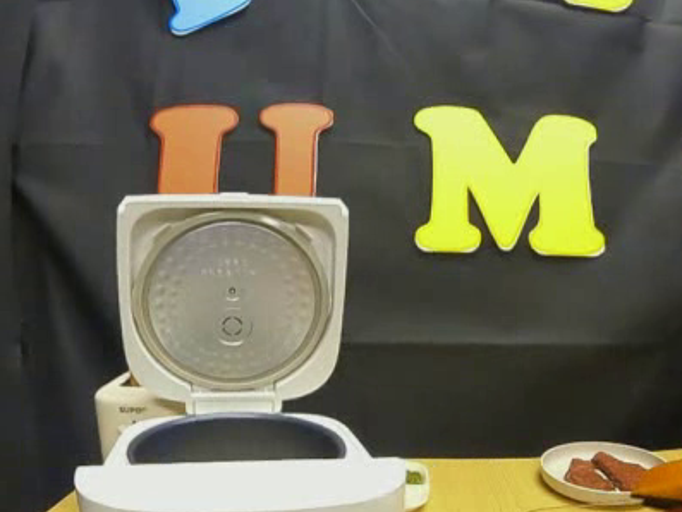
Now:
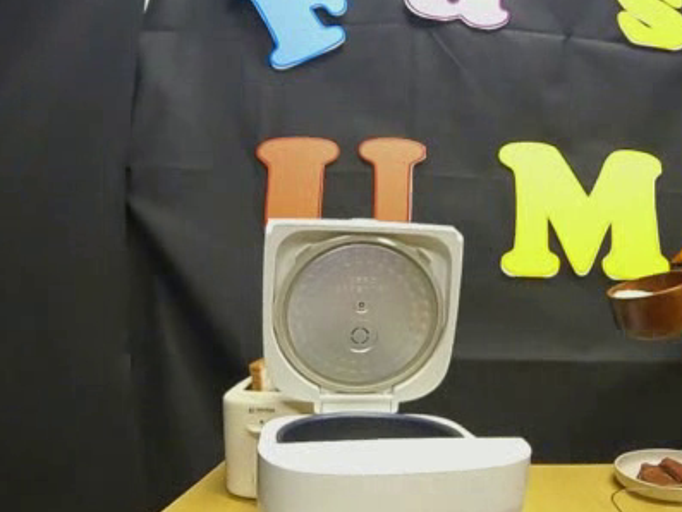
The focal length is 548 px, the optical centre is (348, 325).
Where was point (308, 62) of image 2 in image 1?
[210, 26]
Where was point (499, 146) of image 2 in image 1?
[415, 111]
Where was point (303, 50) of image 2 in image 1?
[205, 14]
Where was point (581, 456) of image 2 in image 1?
[505, 449]
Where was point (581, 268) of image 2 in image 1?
[505, 242]
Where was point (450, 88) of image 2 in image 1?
[364, 50]
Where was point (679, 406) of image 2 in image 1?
[616, 392]
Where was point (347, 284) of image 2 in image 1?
[215, 268]
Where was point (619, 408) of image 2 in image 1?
[548, 394]
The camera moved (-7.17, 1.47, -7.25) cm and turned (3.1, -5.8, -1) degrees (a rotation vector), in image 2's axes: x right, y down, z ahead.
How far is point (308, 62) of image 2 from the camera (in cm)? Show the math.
In image 1: (210, 26)
Lens distortion: too large to triangulate
Depth by eye: about 93.2 cm
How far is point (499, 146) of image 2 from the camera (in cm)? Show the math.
In image 1: (415, 111)
Lens distortion: too large to triangulate
Depth by eye: about 91.5 cm
